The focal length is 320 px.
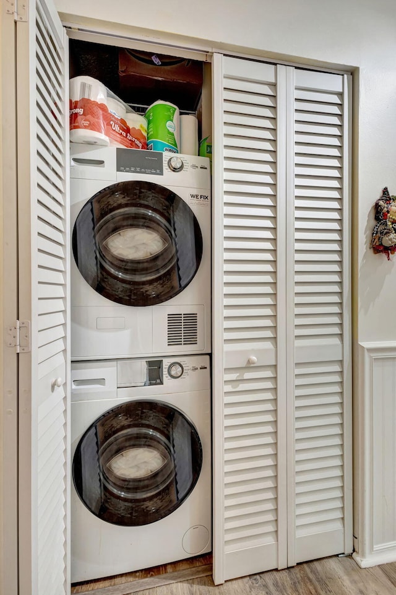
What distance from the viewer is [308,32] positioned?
1.36 m

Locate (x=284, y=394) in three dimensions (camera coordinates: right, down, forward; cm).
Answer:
(38, 42, 141)

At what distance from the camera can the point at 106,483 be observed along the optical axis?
4.27 feet

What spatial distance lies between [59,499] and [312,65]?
200cm

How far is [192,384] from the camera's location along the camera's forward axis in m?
1.41

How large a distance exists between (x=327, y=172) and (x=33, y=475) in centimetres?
155

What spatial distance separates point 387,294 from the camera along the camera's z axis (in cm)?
149

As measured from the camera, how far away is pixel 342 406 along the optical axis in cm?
149

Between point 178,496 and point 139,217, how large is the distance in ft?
3.86

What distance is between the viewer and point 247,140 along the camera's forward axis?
135 cm

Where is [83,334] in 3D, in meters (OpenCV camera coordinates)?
(-0.46, 0.15, 1.29)

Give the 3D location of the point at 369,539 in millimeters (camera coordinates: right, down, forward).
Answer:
(767, 1080, 1444)

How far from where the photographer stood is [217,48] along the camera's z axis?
130 cm

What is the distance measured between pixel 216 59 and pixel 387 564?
227 cm

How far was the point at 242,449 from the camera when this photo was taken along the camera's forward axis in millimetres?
1376

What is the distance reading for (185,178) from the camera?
1378mm

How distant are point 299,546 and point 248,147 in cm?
175

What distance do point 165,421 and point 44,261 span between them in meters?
0.81
